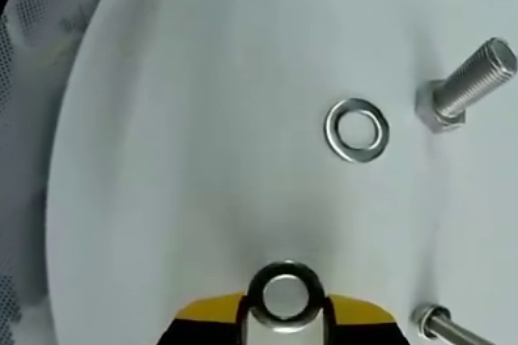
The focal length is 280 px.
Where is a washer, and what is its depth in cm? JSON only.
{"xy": [353, 105], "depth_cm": 14.2}
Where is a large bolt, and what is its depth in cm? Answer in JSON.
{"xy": [444, 101], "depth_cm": 12.2}
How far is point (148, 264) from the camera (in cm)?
13.2
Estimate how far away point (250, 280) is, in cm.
13.0
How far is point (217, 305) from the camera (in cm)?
9.1
